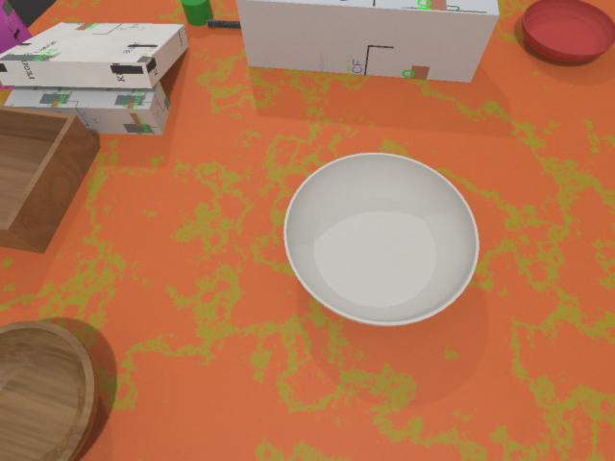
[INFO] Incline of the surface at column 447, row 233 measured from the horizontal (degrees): 47
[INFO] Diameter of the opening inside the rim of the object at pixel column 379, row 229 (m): 0.13
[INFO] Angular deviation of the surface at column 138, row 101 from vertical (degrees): 90
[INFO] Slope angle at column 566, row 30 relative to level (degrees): 0
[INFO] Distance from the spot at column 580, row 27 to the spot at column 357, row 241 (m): 0.36
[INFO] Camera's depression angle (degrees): 62
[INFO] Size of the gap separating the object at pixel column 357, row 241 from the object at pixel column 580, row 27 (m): 0.21
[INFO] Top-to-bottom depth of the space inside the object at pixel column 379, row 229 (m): 0.03
